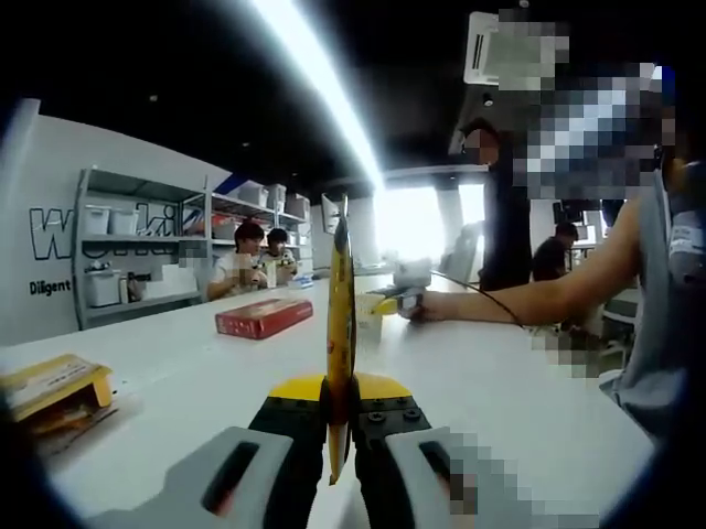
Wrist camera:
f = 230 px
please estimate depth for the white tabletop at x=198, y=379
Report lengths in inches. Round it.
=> 11 inches.
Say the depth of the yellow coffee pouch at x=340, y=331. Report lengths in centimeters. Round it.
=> 10 centimeters.
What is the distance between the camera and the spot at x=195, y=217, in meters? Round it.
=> 2.71 meters.
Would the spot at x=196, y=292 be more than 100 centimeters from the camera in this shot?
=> Yes.
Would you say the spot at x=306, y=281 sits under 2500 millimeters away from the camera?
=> Yes.
